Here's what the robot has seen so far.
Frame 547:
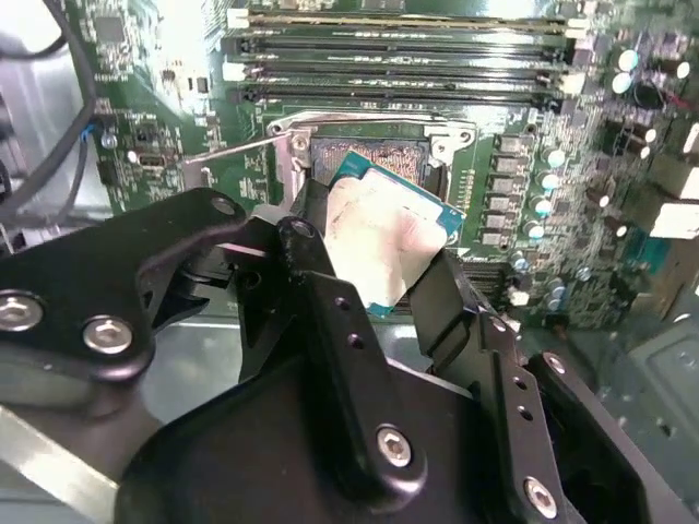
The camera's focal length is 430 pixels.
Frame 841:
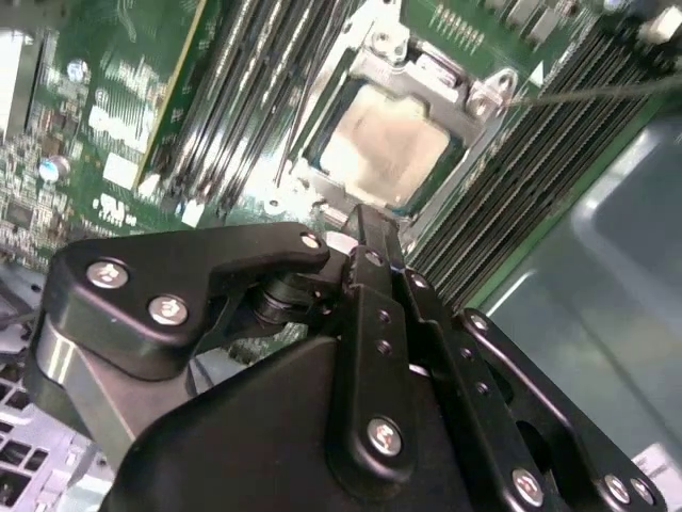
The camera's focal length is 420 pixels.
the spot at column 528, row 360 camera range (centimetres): 11.5
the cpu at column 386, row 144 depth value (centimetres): 17.5
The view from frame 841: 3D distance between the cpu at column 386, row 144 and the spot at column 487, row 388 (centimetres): 11.4
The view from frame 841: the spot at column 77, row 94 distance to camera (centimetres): 17.3
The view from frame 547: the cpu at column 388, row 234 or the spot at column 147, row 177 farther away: spot at column 147, row 177
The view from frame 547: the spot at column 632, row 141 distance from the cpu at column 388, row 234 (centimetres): 14.8
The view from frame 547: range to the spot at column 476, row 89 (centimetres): 20.4
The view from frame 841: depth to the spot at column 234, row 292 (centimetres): 10.2
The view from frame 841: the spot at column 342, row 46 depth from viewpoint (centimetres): 16.2
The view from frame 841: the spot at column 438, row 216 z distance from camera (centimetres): 19.7
